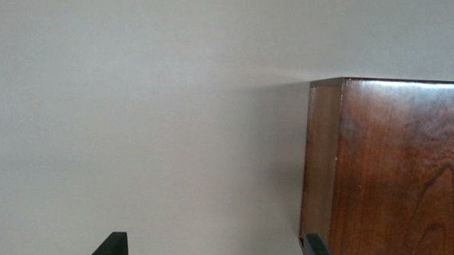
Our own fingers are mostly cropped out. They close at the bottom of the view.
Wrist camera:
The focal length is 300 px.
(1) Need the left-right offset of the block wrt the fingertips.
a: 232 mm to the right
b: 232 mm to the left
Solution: a: 232 mm to the right
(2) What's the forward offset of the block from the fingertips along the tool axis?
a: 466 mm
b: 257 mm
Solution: b: 257 mm
